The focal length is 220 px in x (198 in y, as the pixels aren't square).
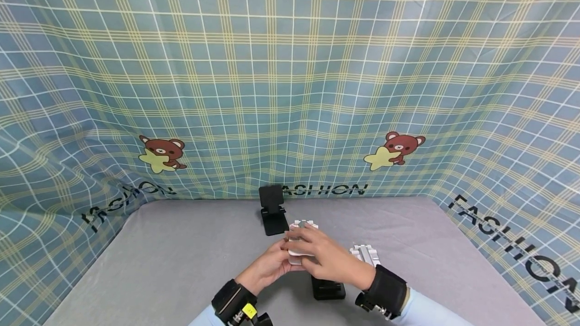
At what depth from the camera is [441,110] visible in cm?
52.1

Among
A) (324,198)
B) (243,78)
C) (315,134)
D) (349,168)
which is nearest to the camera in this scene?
(243,78)

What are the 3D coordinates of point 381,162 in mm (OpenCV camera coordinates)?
(268, -1, 634)

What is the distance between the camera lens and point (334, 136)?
0.553 meters

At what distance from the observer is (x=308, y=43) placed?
0.412 m

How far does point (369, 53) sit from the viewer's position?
1.456 ft

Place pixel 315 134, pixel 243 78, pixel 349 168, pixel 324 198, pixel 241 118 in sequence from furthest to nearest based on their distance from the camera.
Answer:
1. pixel 324 198
2. pixel 349 168
3. pixel 315 134
4. pixel 241 118
5. pixel 243 78

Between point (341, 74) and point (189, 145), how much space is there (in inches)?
16.07

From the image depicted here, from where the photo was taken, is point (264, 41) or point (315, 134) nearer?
point (264, 41)

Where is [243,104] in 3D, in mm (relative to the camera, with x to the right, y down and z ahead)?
(-104, -145, 478)

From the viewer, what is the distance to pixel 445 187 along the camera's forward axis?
723 mm

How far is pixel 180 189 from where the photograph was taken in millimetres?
693

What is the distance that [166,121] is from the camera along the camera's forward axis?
481 mm

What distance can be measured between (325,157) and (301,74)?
25.3 cm

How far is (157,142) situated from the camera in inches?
20.52

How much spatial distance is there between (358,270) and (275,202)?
319 mm

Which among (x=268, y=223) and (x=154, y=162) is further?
(x=268, y=223)

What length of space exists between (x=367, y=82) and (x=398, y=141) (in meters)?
0.214

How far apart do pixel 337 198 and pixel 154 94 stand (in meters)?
0.633

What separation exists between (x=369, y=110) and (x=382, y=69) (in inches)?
3.79

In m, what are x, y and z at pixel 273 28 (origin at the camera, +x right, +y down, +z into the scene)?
(-0.029, -0.271, 0.392)

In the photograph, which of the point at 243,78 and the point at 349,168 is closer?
the point at 243,78

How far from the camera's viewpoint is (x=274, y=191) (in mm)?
625
